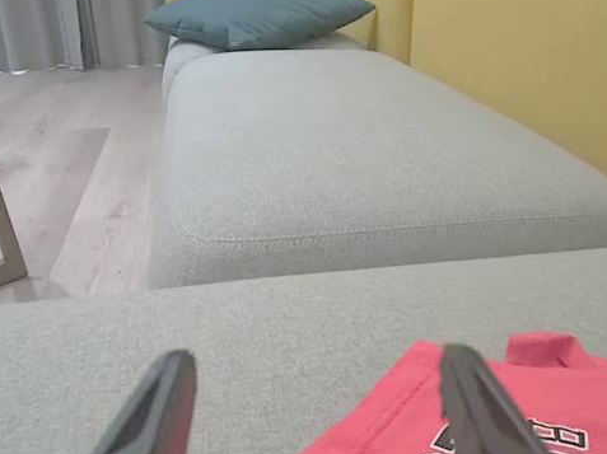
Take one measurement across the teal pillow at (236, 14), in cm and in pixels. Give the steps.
Actual size ≈ 65.6 cm
Endpoints: (144, 19), (374, 8)
Size in the image = √((374 − 144)² + (19 − 8)²) = 230 px
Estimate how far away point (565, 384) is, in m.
0.273
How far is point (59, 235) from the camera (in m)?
1.454
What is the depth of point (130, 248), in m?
1.394
